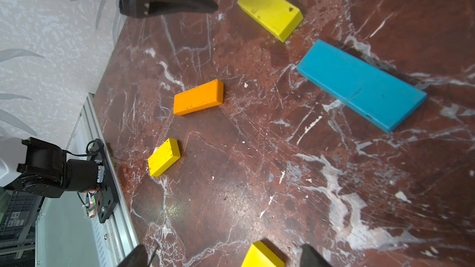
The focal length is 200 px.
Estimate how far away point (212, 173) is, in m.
0.25
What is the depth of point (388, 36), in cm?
15.7
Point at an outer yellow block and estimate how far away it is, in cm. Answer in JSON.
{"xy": [165, 156], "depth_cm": 29.4}
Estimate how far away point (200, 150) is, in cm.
26.9
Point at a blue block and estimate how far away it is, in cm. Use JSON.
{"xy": [381, 97], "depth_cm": 14.2}
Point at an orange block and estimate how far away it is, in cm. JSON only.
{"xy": [204, 97], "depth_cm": 26.3}
